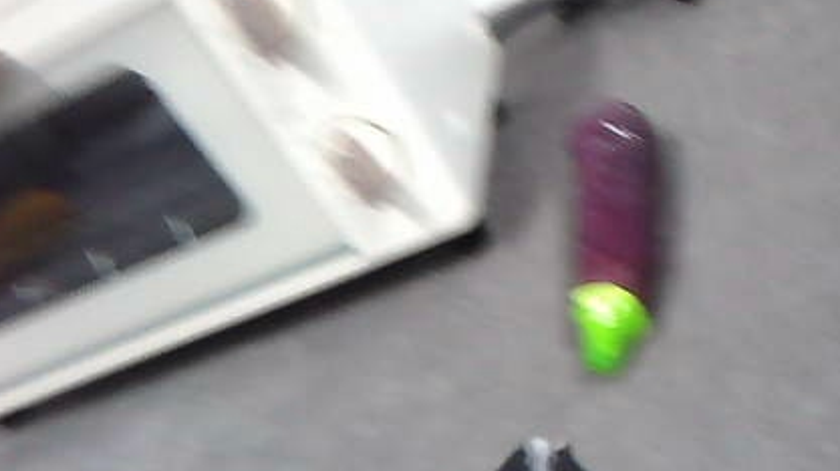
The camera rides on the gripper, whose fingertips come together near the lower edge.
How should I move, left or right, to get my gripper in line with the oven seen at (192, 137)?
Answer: Left.
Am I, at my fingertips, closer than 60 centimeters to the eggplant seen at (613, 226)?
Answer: Yes.
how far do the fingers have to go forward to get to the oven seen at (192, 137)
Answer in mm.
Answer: 297 millimeters.
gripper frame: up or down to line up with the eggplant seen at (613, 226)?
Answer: Down.
